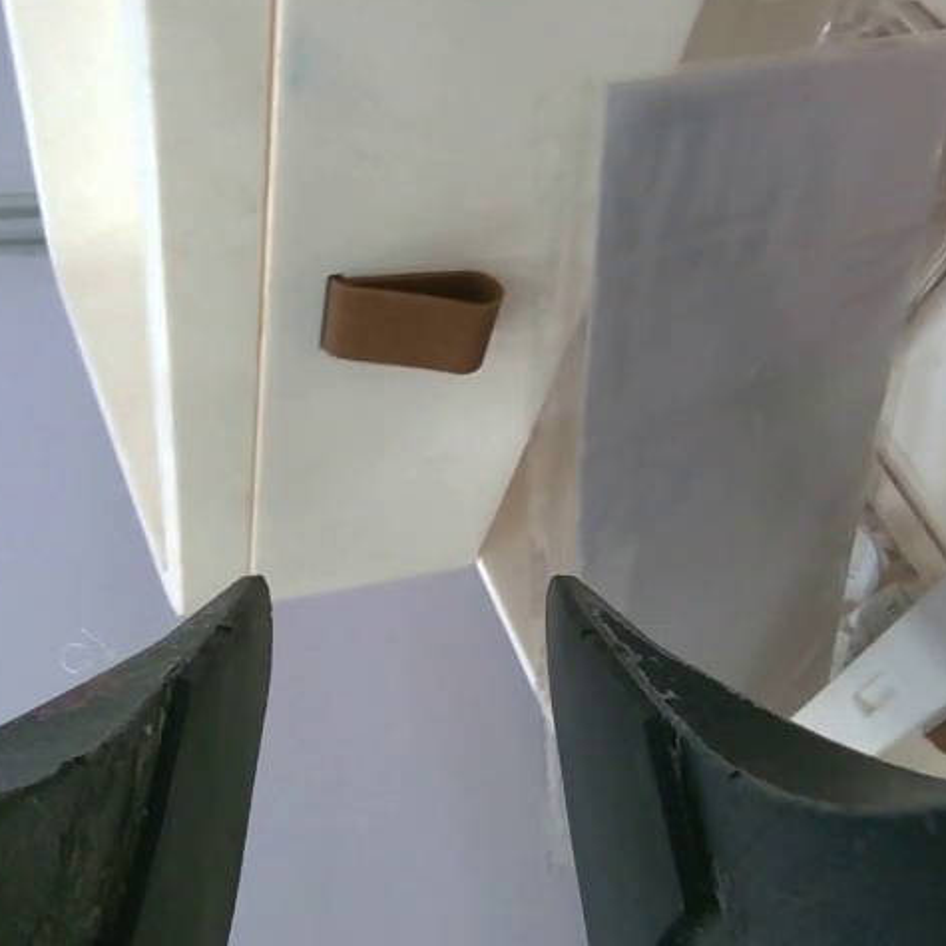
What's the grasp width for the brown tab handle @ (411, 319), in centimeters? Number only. 2
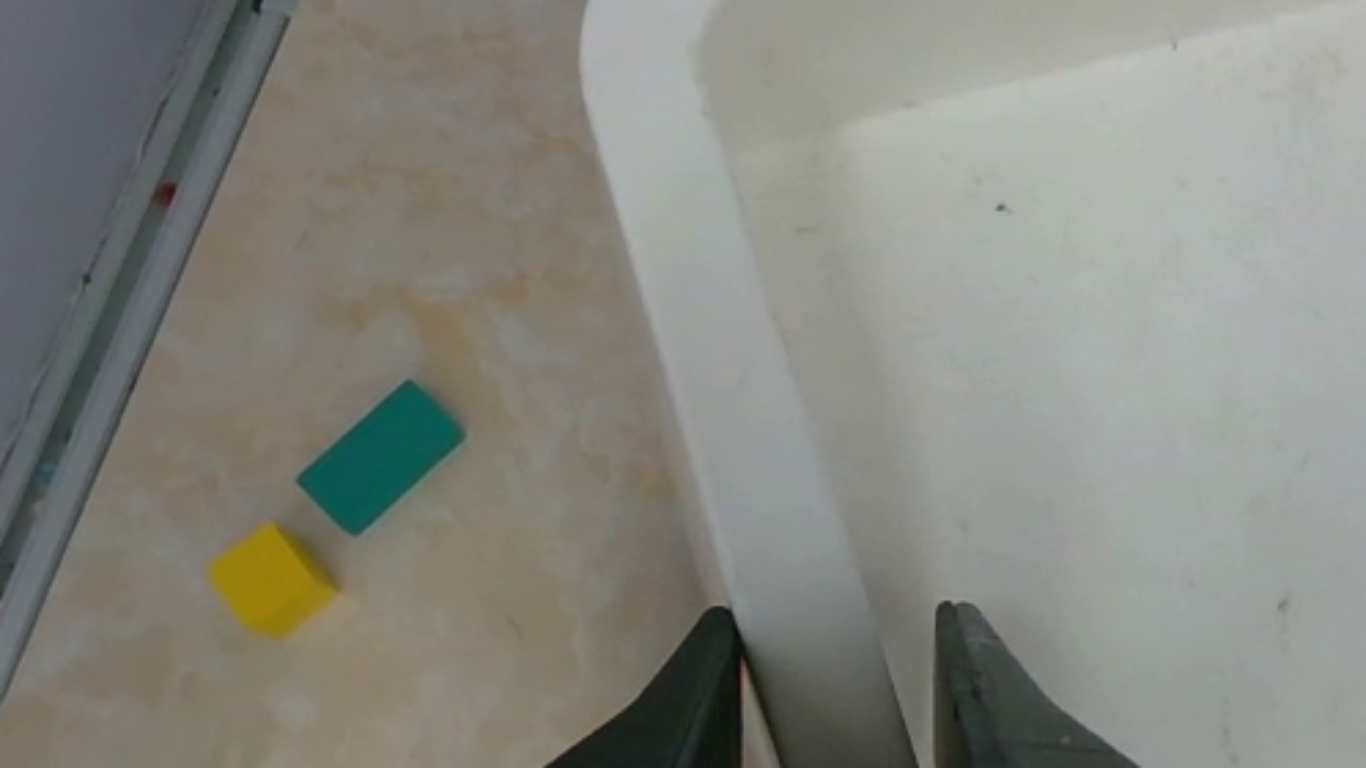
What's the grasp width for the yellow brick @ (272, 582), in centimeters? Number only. 3
